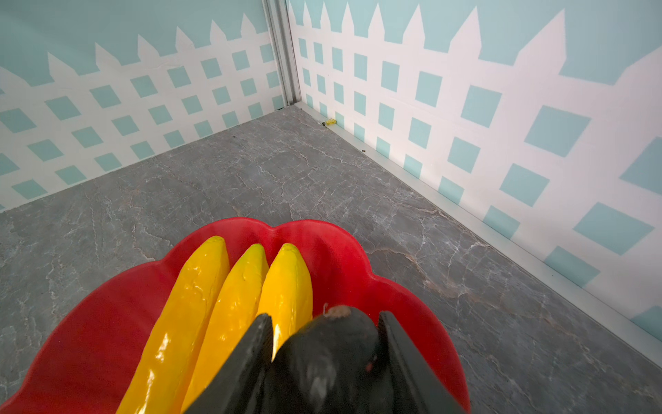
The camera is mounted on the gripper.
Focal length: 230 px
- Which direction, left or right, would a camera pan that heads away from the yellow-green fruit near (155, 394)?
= right
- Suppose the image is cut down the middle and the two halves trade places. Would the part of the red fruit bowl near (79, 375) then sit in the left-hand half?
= no
